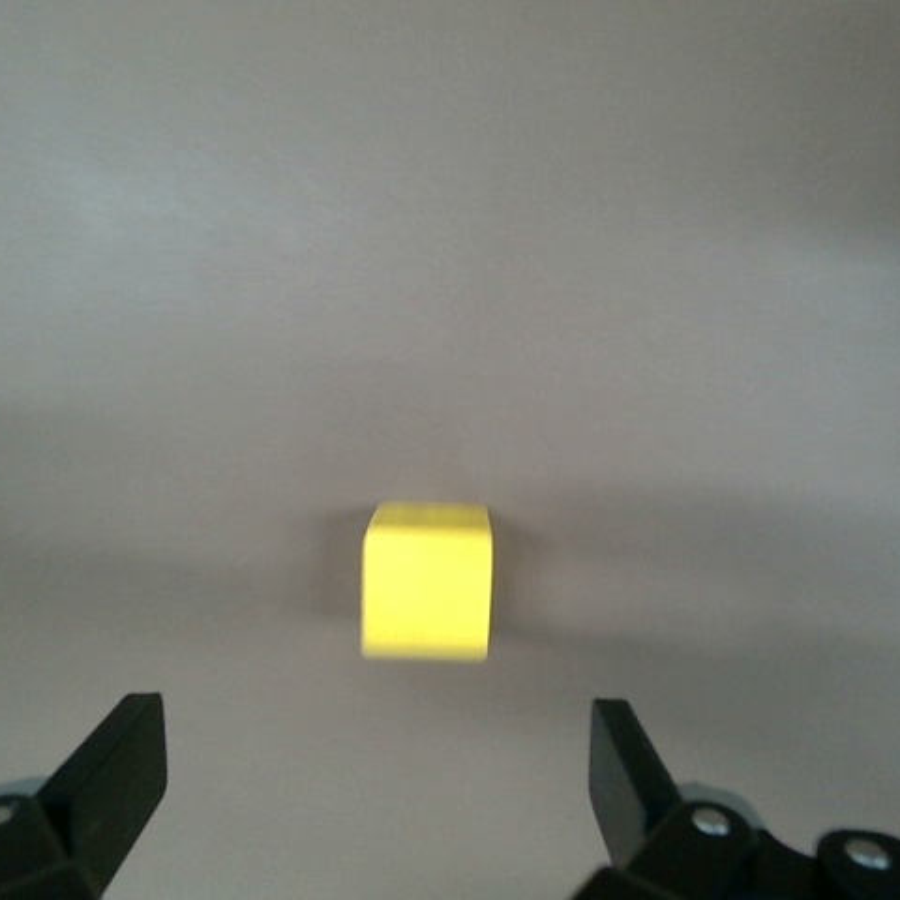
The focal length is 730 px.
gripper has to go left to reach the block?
No

